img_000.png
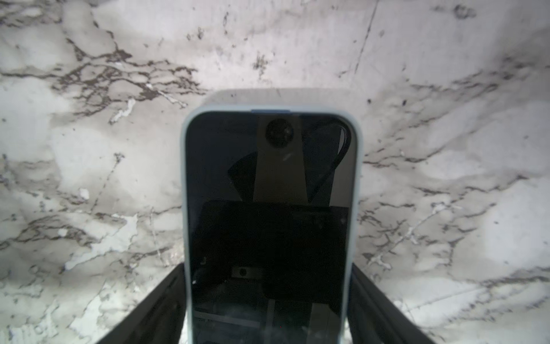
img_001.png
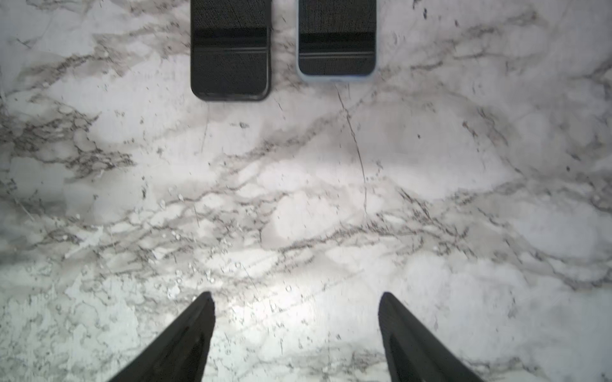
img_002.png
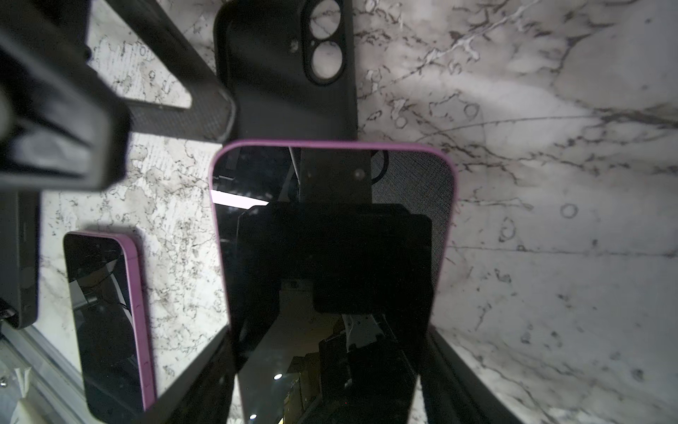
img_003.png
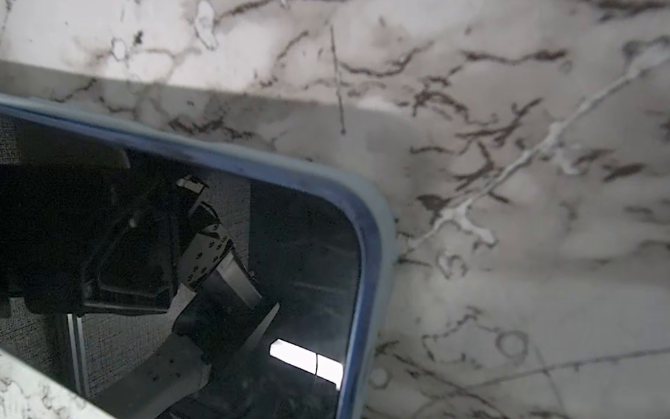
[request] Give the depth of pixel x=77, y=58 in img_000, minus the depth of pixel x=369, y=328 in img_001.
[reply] -4.8 inches.
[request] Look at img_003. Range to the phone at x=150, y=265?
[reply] 3.7 inches.
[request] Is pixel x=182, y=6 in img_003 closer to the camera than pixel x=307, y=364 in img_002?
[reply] No.
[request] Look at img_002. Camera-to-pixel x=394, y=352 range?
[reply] 3.4 inches.
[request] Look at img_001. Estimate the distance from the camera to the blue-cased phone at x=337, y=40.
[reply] 7.5 inches.
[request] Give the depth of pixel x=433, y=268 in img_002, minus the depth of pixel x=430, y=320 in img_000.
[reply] -0.9 inches.
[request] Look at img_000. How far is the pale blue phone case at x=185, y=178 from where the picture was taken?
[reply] 3.2 inches.
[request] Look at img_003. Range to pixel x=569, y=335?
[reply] 3.5 inches.
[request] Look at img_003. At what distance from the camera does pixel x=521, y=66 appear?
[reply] 3.4 inches.
